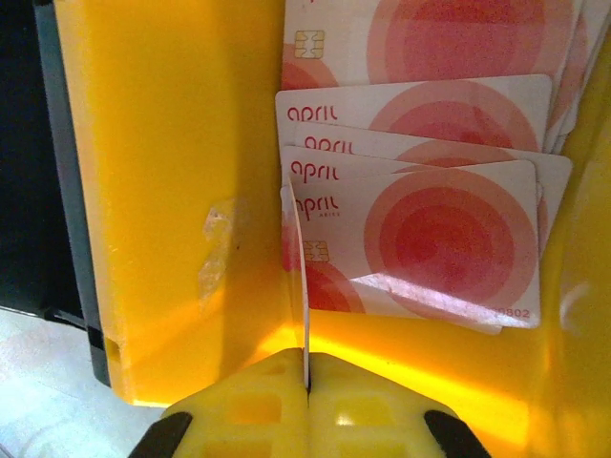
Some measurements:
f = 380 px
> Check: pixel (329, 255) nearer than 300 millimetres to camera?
Yes
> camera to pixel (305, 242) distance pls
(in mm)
The depth is 149 millimetres.
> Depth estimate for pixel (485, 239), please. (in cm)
Close to 11.5 centimetres.
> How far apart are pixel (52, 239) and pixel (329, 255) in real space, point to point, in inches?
Roughly 5.8 inches in a straight line.
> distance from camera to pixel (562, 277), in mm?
Approximately 108 millimetres.
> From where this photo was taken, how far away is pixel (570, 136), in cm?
Somewhere near 9.9 centimetres.
